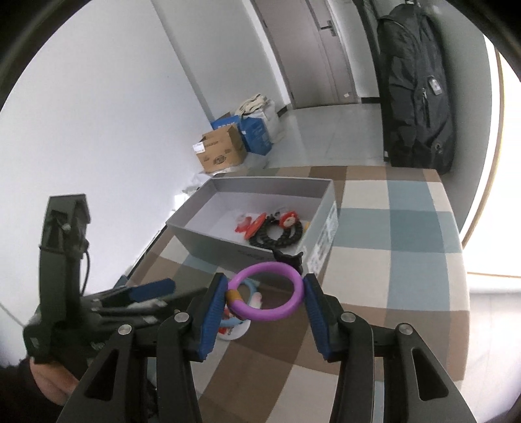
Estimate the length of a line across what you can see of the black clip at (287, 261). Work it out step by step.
Physical size ≈ 1.9 cm
Opposite edges: (275, 260), (302, 263)
Size in pixels = √((302 − 275)² + (263 − 260)²) = 27 px
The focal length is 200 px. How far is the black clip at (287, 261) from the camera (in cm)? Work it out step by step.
Depth = focal length × physical size ÷ size in pixels = 200 × 1.9 ÷ 27 = 14.1 cm
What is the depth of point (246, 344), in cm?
15.9
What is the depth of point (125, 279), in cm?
79.7
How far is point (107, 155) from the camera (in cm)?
73.7
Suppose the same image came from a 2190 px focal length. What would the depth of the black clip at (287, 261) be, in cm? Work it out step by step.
Depth = focal length × physical size ÷ size in pixels = 2190 × 1.9 ÷ 27 = 154.1 cm
